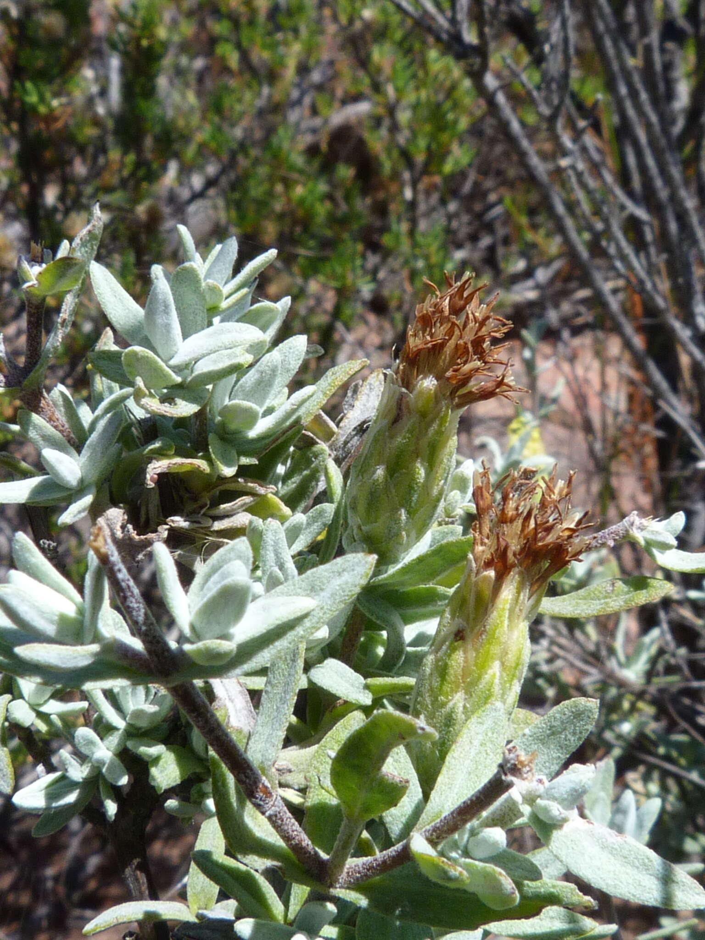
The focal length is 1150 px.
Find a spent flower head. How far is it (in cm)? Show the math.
Location: (494, 605)
Edge pixels: (423, 786), (553, 473)
Span in pixels = sqrt((553 - 423)**2 + (786 - 473)**2) = 339 px
Real span ~ 3.6 cm
Depth = focal length * real span / span in pixels = 1150 * 3.6 / 339 = 12.2 cm
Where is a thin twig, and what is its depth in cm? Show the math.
Location: (202, 707)
Edge pixels: (92, 529), (323, 882)
Span in pixels = sqrt((323 - 92)**2 + (882 - 529)**2) = 422 px
Real span ~ 3.9 cm
Depth = focal length * real span / span in pixels = 1150 * 3.9 / 422 = 10.6 cm
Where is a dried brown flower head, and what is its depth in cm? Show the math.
Location: (457, 346)
Edge pixels: (428, 281), (477, 400)
Span in pixels = sqrt((477 - 428)**2 + (400 - 281)**2) = 129 px
Real span ~ 1.5 cm
Depth = focal length * real span / span in pixels = 1150 * 1.5 / 129 = 13.4 cm
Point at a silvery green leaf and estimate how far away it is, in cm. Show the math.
Location: (71, 298)
Edge pixels: (36, 386), (100, 209)
Span in pixels = sqrt((100 - 36)**2 + (386 - 209)**2) = 188 px
Real span ~ 2.1 cm
Depth = focal length * real span / span in pixels = 1150 * 2.1 / 188 = 12.8 cm
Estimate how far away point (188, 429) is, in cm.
14.1
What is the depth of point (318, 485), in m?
0.15
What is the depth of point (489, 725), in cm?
11.3
